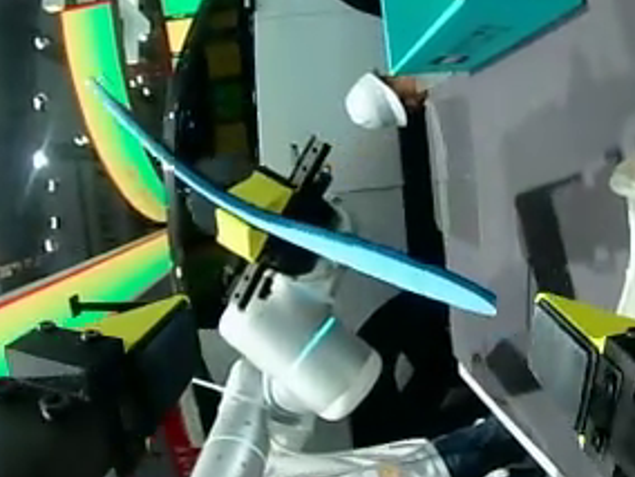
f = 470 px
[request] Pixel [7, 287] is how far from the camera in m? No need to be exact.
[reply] Approx. 5.7 metres
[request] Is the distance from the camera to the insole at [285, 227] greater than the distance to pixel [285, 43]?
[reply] No
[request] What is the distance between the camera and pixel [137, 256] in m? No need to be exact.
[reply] Approx. 7.3 metres
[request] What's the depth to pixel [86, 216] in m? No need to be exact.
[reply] Approx. 7.1 metres
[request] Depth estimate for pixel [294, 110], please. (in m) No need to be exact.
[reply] Approx. 2.6 metres
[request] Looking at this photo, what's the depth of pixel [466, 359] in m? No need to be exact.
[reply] Approx. 1.0 metres
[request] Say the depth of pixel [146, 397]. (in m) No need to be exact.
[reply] Approx. 0.1 metres
